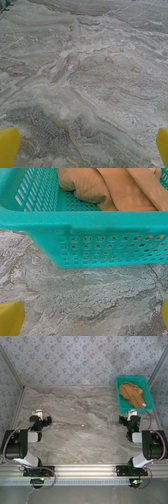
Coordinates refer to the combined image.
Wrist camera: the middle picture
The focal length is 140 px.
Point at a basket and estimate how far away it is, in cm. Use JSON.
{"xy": [95, 222], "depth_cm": 7.9}
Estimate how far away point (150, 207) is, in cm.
19.6
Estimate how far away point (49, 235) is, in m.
0.10
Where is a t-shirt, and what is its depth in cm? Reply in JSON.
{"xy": [120, 187], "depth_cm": 21.5}
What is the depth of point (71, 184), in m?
0.24
